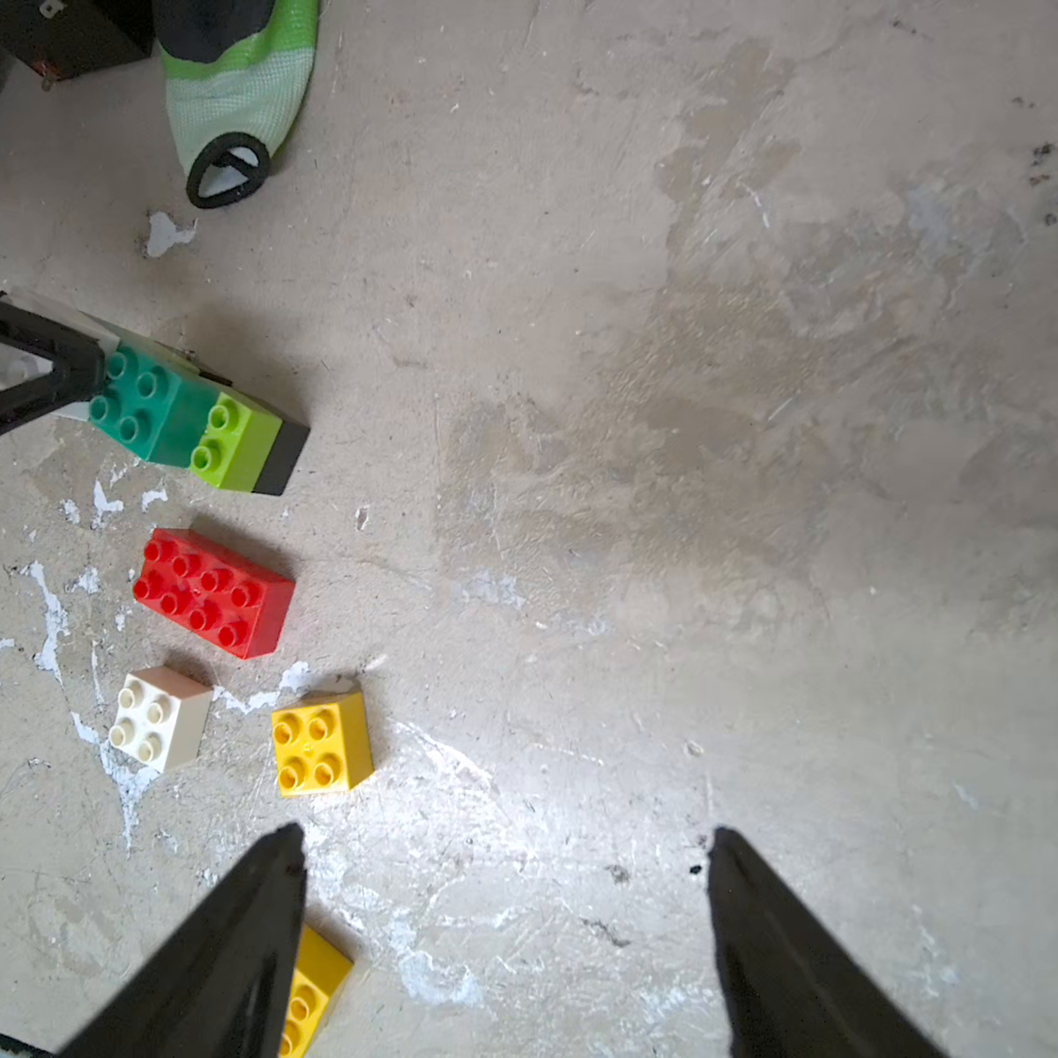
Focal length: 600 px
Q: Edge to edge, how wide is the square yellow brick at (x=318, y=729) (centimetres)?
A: About 3.6 cm.
